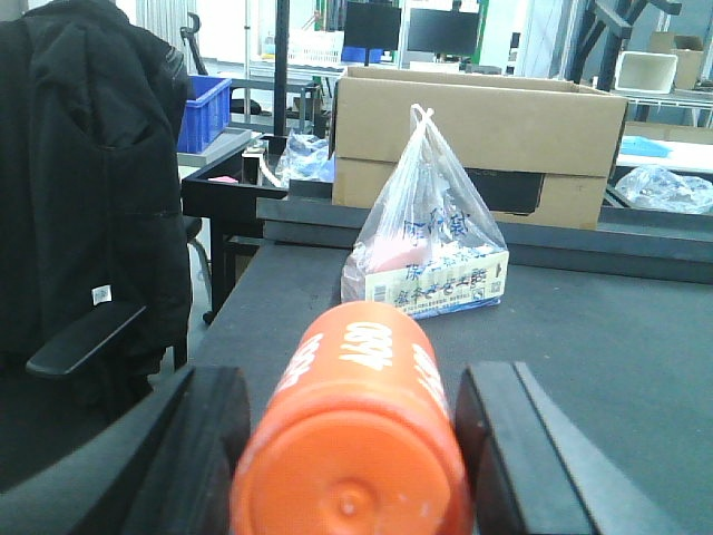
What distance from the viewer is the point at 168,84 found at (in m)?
1.010

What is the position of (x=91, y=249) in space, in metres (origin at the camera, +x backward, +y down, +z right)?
(-0.926, 0.012, -0.420)

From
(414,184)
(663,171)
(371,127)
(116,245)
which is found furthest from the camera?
(663,171)

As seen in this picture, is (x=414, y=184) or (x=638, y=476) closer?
(x=638, y=476)

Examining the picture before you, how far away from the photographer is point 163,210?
96.8cm

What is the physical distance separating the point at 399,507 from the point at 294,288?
0.707 metres

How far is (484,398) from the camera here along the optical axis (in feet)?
0.302

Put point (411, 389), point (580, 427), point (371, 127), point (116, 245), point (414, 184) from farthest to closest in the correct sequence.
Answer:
point (116, 245)
point (371, 127)
point (414, 184)
point (580, 427)
point (411, 389)

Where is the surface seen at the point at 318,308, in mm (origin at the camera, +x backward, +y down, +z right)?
(-742, 89, -33)

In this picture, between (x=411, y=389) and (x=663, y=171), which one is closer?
(x=411, y=389)

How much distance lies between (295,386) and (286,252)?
0.804m

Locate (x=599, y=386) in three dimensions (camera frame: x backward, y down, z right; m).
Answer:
(-0.625, 0.163, 0.291)

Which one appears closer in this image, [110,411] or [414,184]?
[414,184]

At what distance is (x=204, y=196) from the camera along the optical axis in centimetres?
126.0

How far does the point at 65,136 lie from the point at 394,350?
0.912 metres

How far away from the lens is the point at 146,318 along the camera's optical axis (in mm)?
988

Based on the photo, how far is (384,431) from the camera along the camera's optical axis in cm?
9.3

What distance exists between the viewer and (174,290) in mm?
1023

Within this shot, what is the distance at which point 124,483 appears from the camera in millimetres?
72

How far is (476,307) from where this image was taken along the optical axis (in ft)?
2.510

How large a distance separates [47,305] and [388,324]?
924 mm

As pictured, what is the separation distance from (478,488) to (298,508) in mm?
30

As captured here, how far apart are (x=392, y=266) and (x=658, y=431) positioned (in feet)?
1.075
